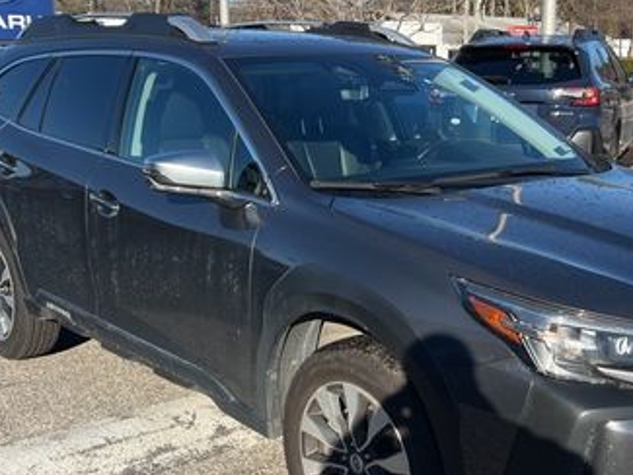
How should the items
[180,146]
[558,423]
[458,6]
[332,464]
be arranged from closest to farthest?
[558,423] → [332,464] → [180,146] → [458,6]

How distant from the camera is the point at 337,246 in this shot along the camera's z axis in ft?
10.2

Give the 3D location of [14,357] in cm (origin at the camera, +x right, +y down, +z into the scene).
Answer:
(-158, 63, 534)

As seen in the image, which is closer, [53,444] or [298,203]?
[298,203]

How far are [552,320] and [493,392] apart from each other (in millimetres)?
246

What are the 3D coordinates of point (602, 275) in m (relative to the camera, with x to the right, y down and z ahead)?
(0.81, 0.11, 2.77)

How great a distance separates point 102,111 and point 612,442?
281 centimetres

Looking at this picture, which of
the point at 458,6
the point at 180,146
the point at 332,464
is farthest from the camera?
the point at 458,6

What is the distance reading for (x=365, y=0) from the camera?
83.9ft

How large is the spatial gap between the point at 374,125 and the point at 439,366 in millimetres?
1452

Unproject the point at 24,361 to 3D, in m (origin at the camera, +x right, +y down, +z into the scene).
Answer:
(-1.55, 0.66, 5.40)

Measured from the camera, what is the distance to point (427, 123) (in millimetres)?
4117

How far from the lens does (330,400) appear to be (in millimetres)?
3138

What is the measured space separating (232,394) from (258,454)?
64 centimetres

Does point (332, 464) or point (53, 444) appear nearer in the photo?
point (332, 464)

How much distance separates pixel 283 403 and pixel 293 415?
0.10m

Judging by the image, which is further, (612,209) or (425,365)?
(612,209)

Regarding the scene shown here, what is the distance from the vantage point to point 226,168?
3639 mm

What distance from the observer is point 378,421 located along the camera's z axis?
297 centimetres

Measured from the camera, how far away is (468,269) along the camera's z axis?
2.80m

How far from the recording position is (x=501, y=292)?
8.84ft

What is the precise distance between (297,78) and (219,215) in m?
0.74

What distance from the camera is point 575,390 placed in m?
2.52
